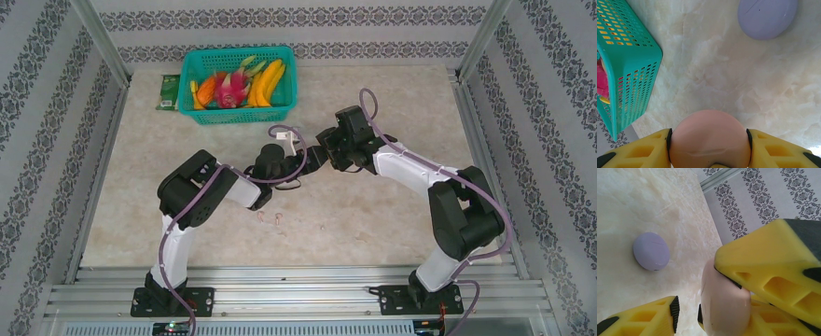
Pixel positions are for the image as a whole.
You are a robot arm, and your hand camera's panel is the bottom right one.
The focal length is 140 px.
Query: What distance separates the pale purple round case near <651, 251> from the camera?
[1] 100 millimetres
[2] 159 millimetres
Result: 2
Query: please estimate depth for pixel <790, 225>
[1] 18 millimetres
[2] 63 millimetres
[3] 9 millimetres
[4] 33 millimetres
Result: 2
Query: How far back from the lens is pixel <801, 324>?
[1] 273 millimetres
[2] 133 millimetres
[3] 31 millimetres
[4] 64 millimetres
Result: 4
